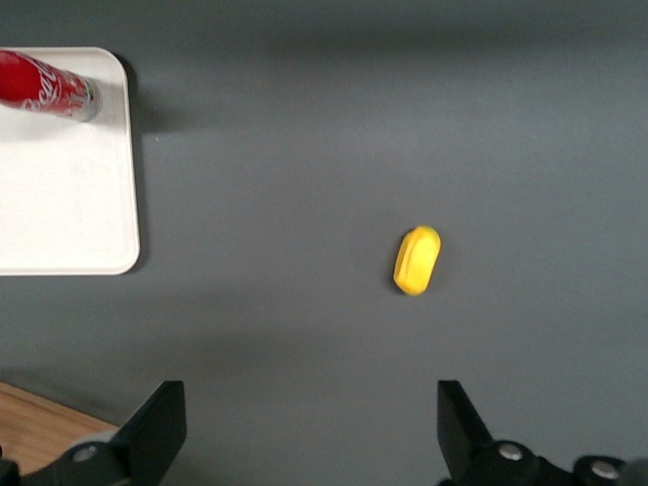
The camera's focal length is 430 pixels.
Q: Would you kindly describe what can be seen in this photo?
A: A white tray with rounded corners is partly in view at the upper left, with a red drink can on it. A small, smooth yellow object sits by itself to the right of the tray. Two dark gripper fingers reach in from the bottom edge.
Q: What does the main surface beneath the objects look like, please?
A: It is a plain, dark grey surface.
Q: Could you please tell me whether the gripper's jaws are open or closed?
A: The gripper's jaws are open, with a clear gap between them.
Q: How far away does the spot at (510, 372) sit from the point where this was shot?
A: 22.1 inches
Q: Figure out whether the spot at (557, 65) or the spot at (612, 455) is nearer the camera.
A: the spot at (557, 65)
